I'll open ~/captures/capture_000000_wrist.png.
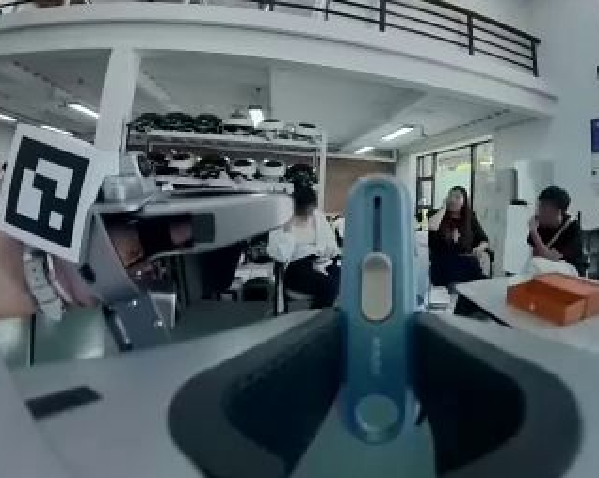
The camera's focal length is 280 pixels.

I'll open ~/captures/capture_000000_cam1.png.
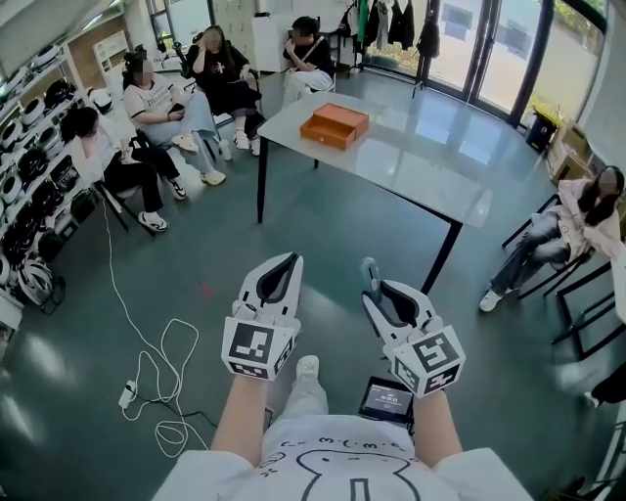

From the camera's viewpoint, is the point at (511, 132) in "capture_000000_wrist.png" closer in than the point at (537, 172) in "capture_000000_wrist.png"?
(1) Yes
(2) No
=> 2
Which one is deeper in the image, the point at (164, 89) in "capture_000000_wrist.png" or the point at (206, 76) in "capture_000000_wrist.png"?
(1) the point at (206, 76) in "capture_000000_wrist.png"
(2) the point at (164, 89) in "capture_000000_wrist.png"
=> 2
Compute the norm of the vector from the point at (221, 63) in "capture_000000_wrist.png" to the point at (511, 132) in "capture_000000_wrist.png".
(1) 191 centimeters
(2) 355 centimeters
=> 2
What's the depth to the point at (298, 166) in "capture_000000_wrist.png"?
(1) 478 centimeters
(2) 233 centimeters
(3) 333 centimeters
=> 2
